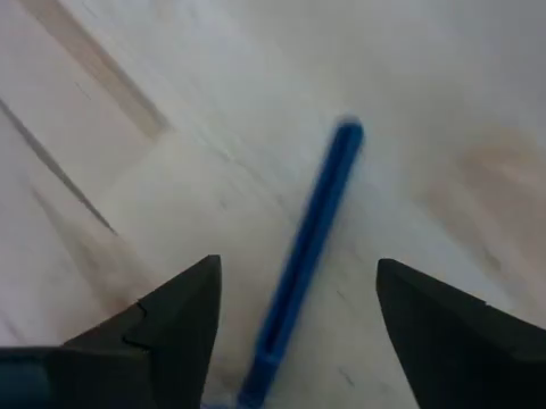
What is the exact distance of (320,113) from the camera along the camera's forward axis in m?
0.138

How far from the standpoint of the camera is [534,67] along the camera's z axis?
13.2cm

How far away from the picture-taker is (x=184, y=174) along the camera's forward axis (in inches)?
5.55

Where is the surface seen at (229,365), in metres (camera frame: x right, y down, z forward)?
(-0.016, 0.060, 0.135)

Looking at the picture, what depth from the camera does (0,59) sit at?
0.151m

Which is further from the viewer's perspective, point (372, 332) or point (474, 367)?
point (372, 332)

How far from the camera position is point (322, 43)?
13.9 centimetres

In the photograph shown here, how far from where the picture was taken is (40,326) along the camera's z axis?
0.467 feet

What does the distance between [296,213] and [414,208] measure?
4.2cm

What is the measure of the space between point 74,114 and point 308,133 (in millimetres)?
94

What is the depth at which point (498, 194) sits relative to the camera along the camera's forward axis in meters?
0.130

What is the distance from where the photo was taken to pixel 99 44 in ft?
0.483

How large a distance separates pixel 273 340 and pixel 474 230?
0.081 m

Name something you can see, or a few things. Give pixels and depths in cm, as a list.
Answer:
- thin blue razor [305,250]: 13.0 cm

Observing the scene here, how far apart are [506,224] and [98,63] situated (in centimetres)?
16.6

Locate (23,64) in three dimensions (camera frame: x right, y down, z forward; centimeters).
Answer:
(-10.3, -5.8, 15.0)

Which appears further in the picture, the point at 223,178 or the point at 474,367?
the point at 223,178
